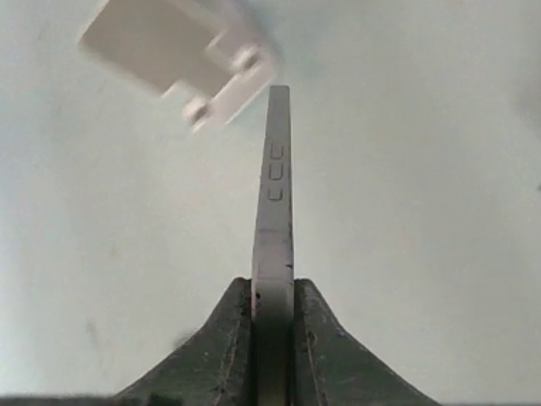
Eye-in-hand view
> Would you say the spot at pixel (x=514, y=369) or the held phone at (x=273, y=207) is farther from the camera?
the spot at pixel (x=514, y=369)
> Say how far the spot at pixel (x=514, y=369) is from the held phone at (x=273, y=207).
250 millimetres
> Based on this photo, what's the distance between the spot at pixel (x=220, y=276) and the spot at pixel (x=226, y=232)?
32 millimetres
